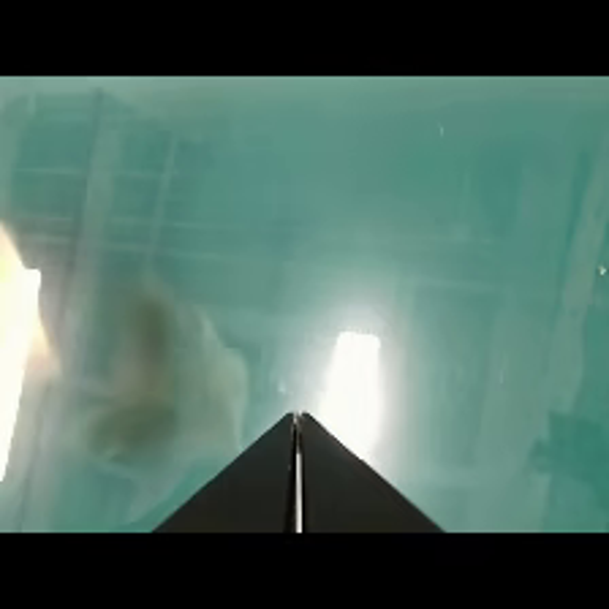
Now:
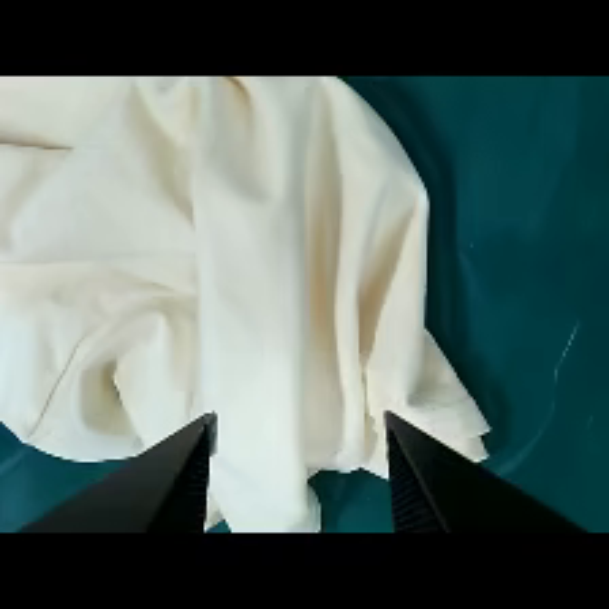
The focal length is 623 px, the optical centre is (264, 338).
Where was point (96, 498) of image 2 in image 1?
on the gripper
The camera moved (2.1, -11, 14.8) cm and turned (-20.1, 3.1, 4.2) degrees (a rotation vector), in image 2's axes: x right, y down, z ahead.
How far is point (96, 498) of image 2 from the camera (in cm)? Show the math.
In image 1: it moves with the camera, so can't triangulate
Depth by eye ≈ 11.7 cm
